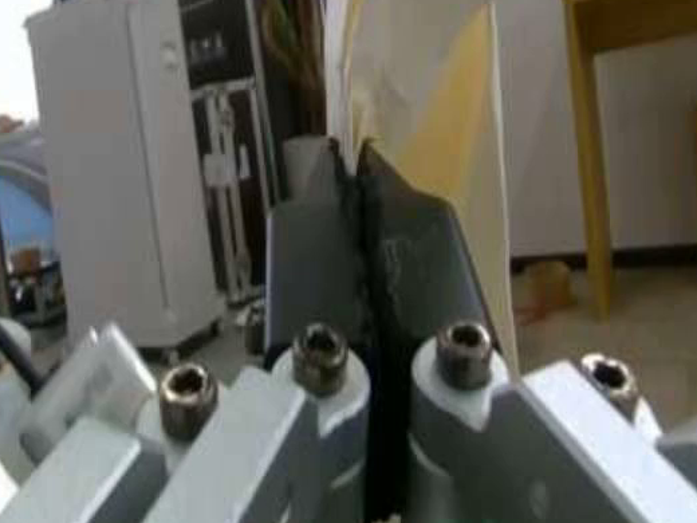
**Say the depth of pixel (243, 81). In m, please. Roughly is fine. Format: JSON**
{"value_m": 3.1}

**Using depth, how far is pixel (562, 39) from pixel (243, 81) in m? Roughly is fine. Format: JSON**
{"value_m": 1.5}

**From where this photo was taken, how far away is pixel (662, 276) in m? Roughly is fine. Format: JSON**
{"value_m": 2.2}

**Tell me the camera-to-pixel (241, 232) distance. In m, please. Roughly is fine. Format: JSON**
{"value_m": 3.1}

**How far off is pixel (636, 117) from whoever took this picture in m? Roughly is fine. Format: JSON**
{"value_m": 2.2}

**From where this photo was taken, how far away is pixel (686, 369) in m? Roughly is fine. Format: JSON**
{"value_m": 1.6}

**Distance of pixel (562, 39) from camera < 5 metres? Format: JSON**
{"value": true}

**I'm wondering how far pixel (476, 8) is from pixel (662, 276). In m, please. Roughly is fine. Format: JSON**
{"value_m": 2.2}

